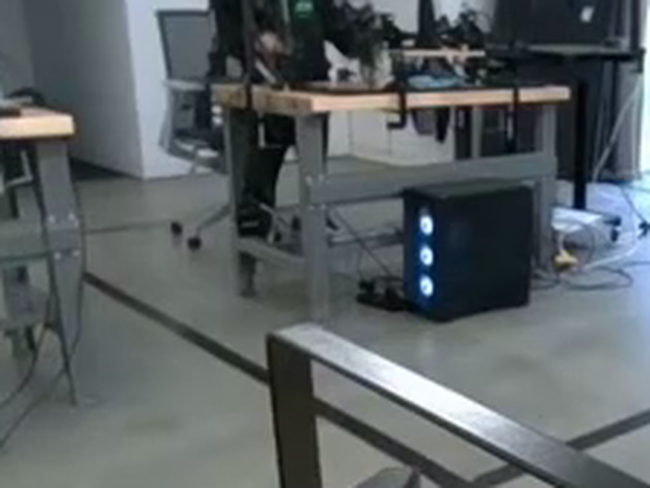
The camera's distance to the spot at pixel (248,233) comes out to 3.75 metres.
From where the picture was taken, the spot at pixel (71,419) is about 2.88 metres away.
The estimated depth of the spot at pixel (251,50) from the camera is 3.23 metres.
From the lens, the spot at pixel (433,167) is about 3.48 metres away.
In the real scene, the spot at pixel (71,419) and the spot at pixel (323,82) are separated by 1.33 metres, point to point.
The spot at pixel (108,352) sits 3.42 metres from the camera.
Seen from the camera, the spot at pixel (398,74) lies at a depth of 3.29 metres.
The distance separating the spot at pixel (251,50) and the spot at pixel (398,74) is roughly 0.48 metres.
